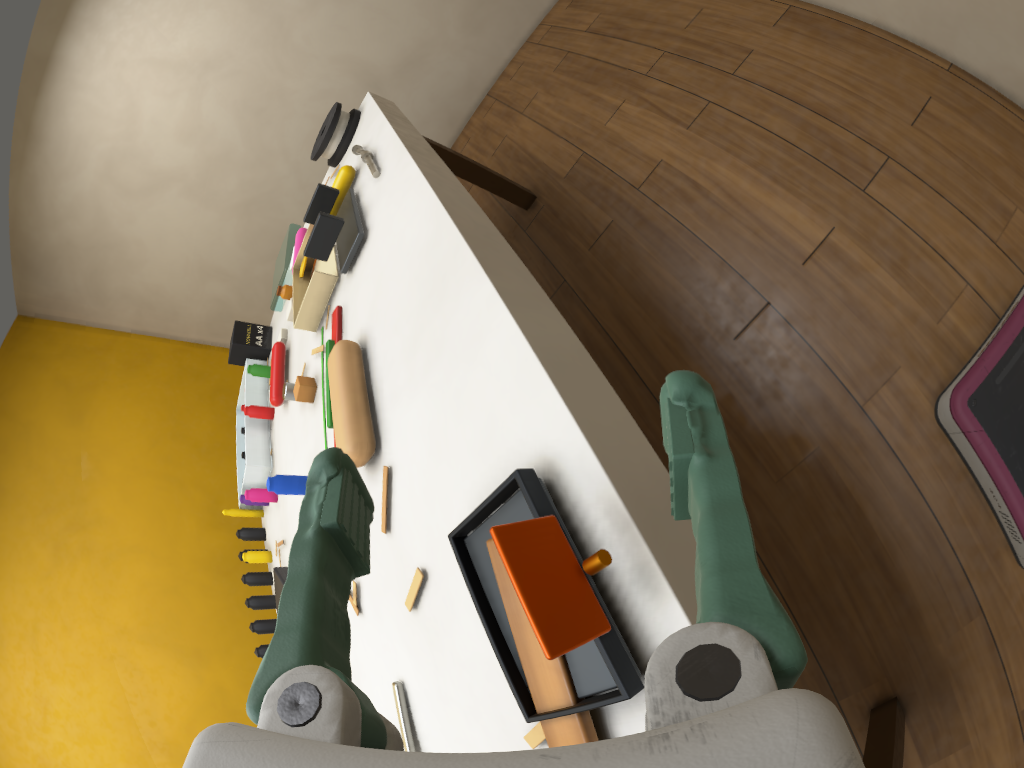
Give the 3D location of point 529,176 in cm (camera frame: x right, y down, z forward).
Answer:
(7.2, -85.3, 157.4)

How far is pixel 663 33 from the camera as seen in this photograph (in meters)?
1.106

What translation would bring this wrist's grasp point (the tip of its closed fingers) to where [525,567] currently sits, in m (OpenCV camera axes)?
(0.010, 0.089, 0.100)

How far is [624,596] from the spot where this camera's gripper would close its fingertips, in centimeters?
20.7

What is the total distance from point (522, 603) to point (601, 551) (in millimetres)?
62

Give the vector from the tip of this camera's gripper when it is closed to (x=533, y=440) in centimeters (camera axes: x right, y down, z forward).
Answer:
(2.0, 2.8, 22.4)

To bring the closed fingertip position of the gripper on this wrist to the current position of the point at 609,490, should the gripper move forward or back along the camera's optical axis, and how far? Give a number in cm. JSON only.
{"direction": "forward", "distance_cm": 16.0}

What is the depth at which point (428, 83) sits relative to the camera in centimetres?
178.3

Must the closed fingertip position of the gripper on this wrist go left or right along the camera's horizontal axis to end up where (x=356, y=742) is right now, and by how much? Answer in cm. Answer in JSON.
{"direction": "left", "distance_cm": 2.3}

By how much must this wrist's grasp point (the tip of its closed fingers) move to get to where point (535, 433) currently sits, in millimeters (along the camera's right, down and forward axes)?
(22, 21, 224)

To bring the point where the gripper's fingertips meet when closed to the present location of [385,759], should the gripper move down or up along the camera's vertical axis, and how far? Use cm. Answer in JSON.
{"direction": "down", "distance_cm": 2.2}

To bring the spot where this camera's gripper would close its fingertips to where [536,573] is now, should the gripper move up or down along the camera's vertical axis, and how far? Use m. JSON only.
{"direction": "down", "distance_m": 0.093}

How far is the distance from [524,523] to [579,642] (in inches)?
3.32

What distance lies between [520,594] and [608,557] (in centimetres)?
6.3

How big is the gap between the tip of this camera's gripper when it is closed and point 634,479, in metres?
0.215

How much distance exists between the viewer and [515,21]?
1644 millimetres

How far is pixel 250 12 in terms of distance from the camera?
1.099 metres

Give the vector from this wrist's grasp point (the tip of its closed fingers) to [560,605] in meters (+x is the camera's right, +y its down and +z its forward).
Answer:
(0.031, 0.111, 0.090)

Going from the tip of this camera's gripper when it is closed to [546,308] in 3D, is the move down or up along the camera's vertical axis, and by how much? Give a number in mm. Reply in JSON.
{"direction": "up", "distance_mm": 107}

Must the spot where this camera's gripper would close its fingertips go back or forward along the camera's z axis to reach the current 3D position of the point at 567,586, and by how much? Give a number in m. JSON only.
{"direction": "forward", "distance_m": 0.103}
